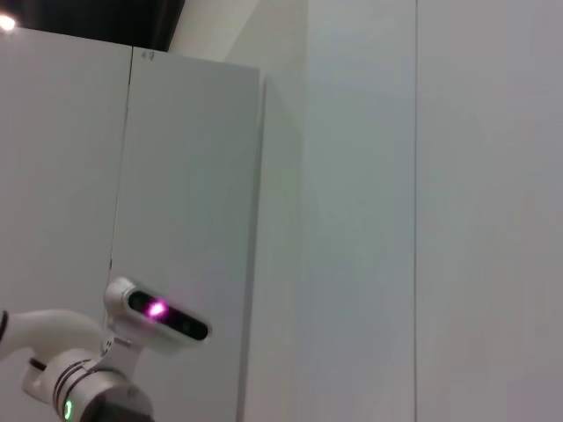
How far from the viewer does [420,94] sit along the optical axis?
0.72 m

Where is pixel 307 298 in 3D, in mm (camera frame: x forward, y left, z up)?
(1017, -39, -164)

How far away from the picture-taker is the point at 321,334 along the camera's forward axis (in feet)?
3.12

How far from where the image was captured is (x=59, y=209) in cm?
132.3

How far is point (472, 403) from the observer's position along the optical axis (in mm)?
585

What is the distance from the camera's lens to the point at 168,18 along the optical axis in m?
2.88

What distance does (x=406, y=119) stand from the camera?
0.75 m

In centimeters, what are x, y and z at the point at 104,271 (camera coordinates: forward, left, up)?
(133.6, 45.7, -14.5)

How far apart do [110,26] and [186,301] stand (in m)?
2.63

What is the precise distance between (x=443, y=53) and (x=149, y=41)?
301.8cm

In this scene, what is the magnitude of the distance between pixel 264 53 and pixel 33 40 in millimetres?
580

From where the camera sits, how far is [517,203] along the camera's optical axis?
551 mm

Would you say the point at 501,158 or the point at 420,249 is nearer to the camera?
the point at 501,158

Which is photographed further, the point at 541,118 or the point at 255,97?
the point at 255,97

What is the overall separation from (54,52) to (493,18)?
3.674 feet

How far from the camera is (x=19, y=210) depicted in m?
1.30

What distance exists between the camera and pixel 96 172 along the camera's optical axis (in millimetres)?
1350

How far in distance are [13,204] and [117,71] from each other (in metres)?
0.42

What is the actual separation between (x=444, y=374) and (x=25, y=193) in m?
1.09

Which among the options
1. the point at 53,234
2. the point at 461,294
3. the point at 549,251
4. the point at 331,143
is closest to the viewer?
the point at 549,251

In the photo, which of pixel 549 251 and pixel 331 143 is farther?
pixel 331 143

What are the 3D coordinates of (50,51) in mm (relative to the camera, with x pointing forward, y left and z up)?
(1347, 593, 406)

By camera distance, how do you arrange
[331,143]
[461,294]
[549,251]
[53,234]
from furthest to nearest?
[53,234] → [331,143] → [461,294] → [549,251]
